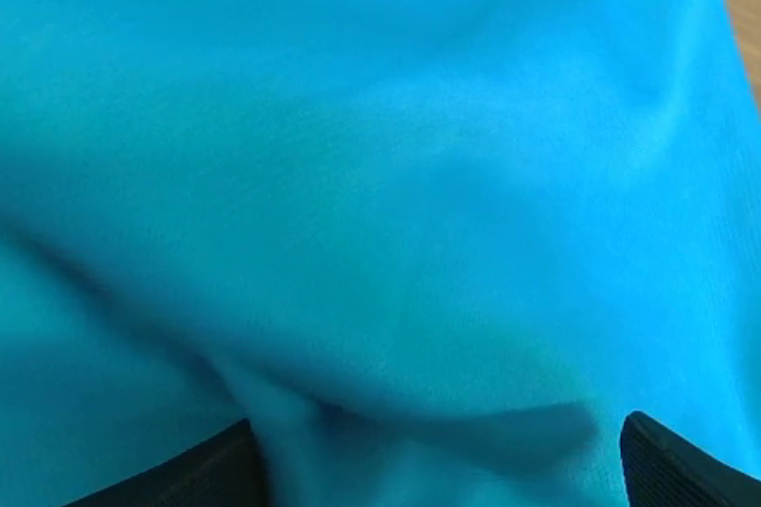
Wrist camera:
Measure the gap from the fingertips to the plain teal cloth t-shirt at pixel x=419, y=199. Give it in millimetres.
50 mm, roughly.

